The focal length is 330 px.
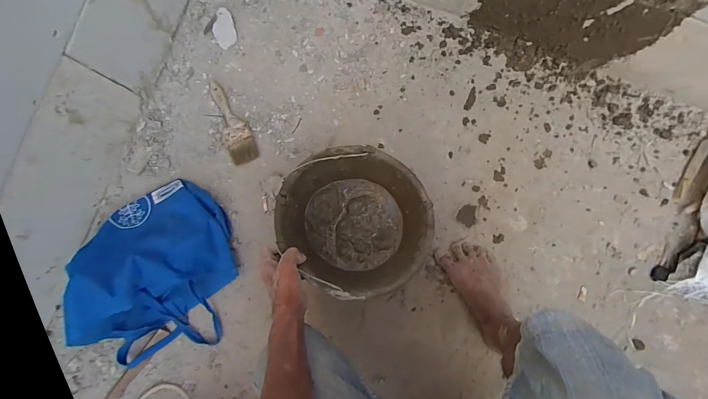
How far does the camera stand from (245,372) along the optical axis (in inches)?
28.27

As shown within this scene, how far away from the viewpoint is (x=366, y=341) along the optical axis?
2.339 ft

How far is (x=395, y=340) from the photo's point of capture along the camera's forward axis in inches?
27.92

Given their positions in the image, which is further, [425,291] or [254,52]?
[254,52]

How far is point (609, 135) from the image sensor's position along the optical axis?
0.704 meters

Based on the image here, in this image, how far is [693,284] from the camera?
25.70 inches

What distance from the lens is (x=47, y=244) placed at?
2.205ft

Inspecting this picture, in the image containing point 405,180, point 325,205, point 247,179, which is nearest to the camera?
point 405,180

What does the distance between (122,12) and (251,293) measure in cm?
63.6

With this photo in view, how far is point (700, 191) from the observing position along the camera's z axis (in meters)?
0.662

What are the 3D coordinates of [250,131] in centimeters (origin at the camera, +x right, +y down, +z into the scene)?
(-23.1, -15.2, 74.4)

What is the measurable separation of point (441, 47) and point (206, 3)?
56.0 centimetres

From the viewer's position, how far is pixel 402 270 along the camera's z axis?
1.880 ft

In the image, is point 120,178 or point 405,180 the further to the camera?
point 120,178

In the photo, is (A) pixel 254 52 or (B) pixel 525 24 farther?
(A) pixel 254 52

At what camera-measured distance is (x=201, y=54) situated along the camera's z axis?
786 mm

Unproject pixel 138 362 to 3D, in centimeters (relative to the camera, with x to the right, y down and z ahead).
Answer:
(-46.8, 35.3, 72.5)

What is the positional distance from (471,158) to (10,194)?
0.833m

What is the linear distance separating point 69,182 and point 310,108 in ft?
1.648

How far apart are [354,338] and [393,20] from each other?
70.6 cm

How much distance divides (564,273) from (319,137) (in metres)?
0.586

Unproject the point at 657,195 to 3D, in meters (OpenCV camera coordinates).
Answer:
(0.623, -0.008, 0.686)

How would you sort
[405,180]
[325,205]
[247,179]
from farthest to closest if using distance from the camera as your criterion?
[247,179] > [325,205] > [405,180]
